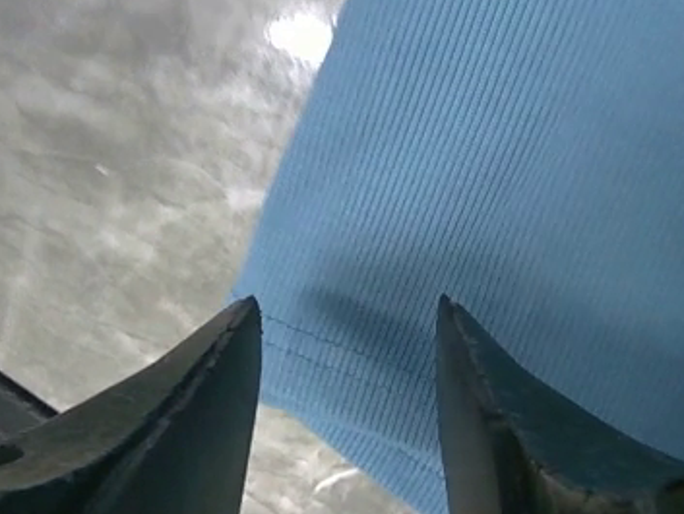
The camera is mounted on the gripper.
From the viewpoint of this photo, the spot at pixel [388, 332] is 0.165 m away.
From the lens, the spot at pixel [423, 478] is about 0.171 m away.
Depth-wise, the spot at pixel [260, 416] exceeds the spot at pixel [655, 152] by 0.063 m.
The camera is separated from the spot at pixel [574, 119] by 0.140 m.
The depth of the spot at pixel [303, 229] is 0.167 m.
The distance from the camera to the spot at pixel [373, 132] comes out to 0.156 m.
